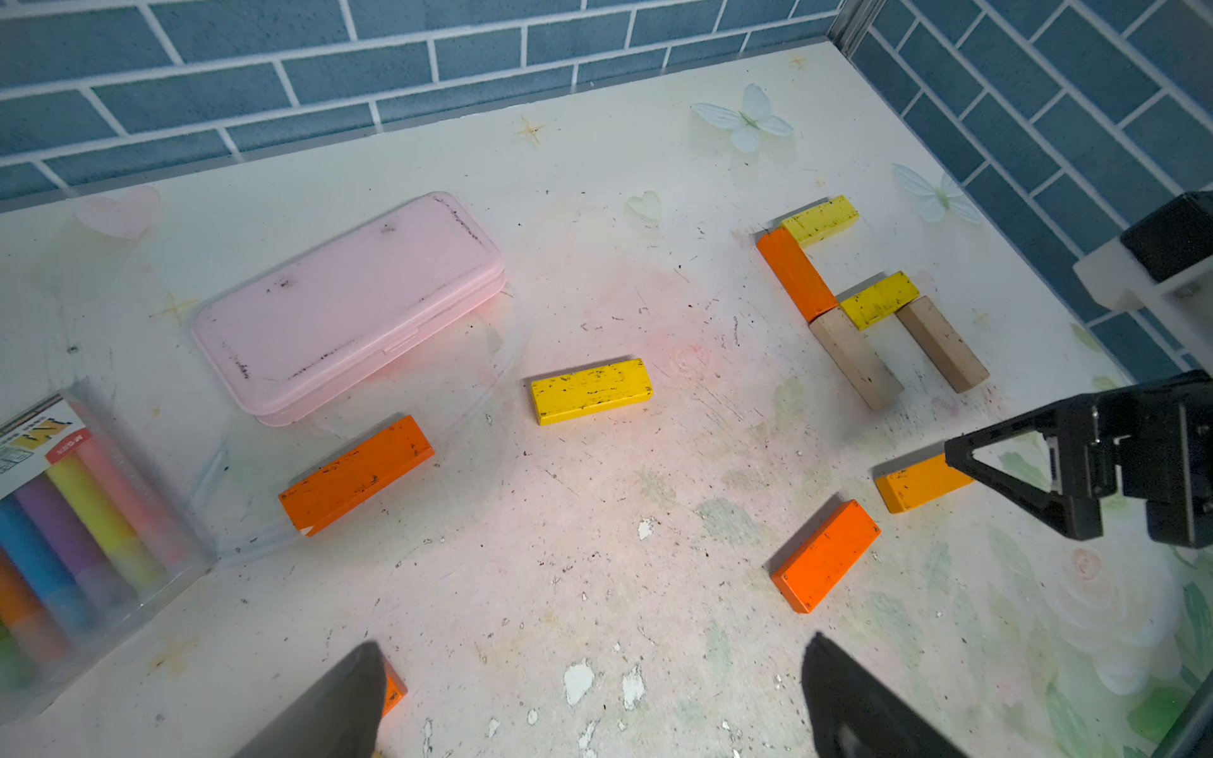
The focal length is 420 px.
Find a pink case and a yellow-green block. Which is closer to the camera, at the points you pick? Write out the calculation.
Pink case: at (297, 335), depth ~ 27.8 cm
Yellow-green block: at (570, 396), depth ~ 31.3 cm
Depths: 27.8 < 31.3
Closer: pink case
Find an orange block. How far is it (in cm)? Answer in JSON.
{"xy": [806, 577], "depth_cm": 29.5}
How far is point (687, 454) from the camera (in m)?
0.326
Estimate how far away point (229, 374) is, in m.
0.264
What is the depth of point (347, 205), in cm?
35.4
